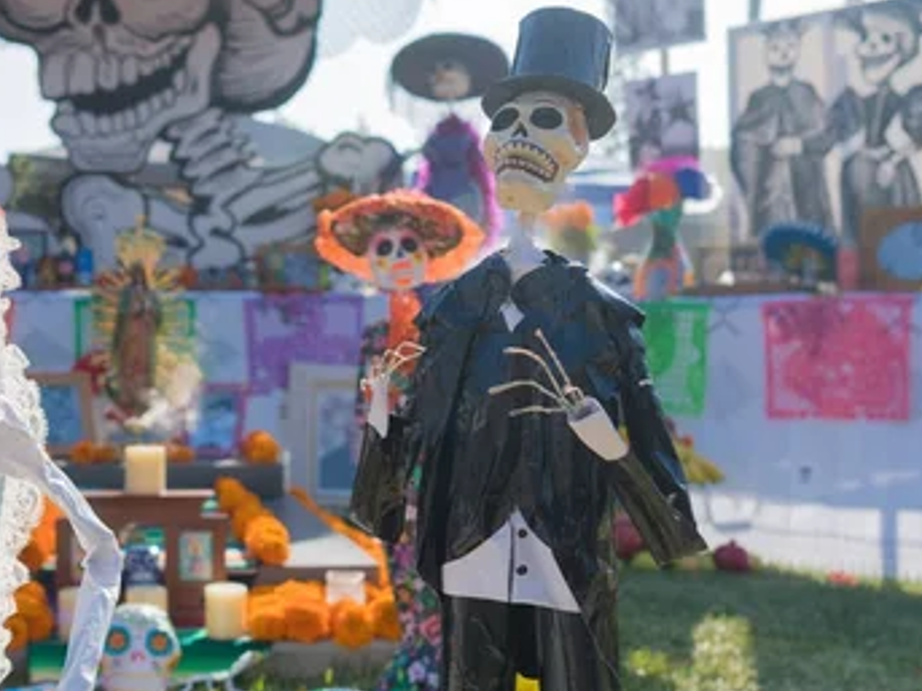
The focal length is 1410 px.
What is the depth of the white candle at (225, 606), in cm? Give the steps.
Opposite edges: (225, 581), (225, 639)
Physical size: about 22.2 cm
Size in pixels = 639 - 581 = 58 px
Distance from the camera = focal length * physical size / size in pixels = 1410 * 22.2 / 58 = 539.7 cm
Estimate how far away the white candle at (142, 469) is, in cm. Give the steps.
Opposite edges: (145, 443), (145, 494)
Physical size: about 21.3 cm
Size in pixels = 494 - 443 = 51 px
Distance from the camera = focal length * physical size / size in pixels = 1410 * 21.3 / 51 = 588.9 cm
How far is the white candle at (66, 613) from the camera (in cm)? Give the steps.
Opposite edges: (69, 586), (60, 640)
Physical size: about 21.1 cm
Size in pixels = sqrt((69 - 60)^2 + (640 - 586)^2) = 55 px
Distance from the camera = focal length * physical size / size in pixels = 1410 * 21.1 / 55 = 540.9 cm
